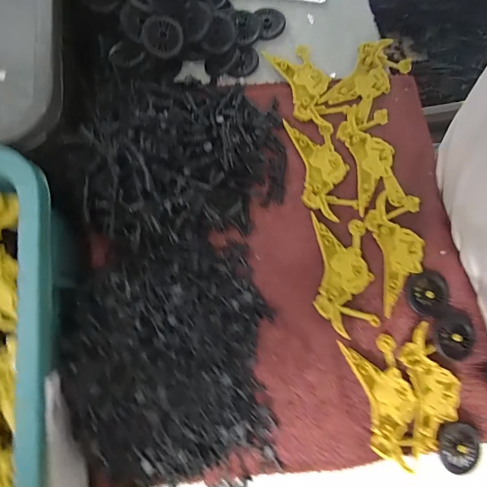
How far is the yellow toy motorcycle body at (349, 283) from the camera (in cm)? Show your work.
Edges: (326, 225), (341, 337)
Real size ~ 9.8 cm
Size in the image = sqrt((341 - 326)**2 + (337 - 225)**2) = 113 px
Focal length ~ 370 px
Distance = focal length * real size / size in the image = 370 * 9.8 / 113 = 32.1 cm
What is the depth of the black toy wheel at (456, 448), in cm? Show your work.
Edges: (459, 420), (459, 475)
Real size ~ 4.3 cm
Size in the image = 475 - 420 = 55 px
Distance = focal length * real size / size in the image = 370 * 4.3 / 55 = 28.9 cm
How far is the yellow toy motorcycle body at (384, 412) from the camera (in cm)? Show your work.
Edges: (338, 342), (410, 471)
Real size ~ 12.0 cm
Size in the image = sqrt((410 - 338)**2 + (471 - 342)**2) = 148 px
Distance = focal length * real size / size in the image = 370 * 12.0 / 148 = 30.0 cm
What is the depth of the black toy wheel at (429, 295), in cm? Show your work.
Edges: (427, 269), (427, 315)
Real size ~ 4.1 cm
Size in the image = 315 - 269 = 46 px
Distance = focal length * real size / size in the image = 370 * 4.1 / 46 = 33.0 cm
